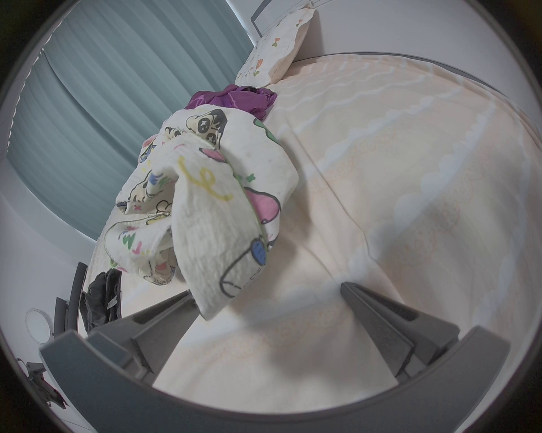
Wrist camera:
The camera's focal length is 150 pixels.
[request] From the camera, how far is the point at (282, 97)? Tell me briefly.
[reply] Seen from the camera, the point at (282, 97) lies at a depth of 27.2 cm.
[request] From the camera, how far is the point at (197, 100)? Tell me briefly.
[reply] Seen from the camera, the point at (197, 100) lies at a depth of 22.7 cm.
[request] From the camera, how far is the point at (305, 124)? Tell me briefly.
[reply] Seen from the camera, the point at (305, 124) lies at a depth of 17.3 cm.
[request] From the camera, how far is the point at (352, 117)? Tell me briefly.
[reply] Seen from the camera, the point at (352, 117) lies at a depth of 13.7 cm.
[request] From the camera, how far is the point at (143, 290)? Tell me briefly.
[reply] Seen from the camera, the point at (143, 290) lies at a depth of 13.7 cm.
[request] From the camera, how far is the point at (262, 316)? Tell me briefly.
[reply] Seen from the camera, the point at (262, 316) lies at a depth of 7.9 cm.
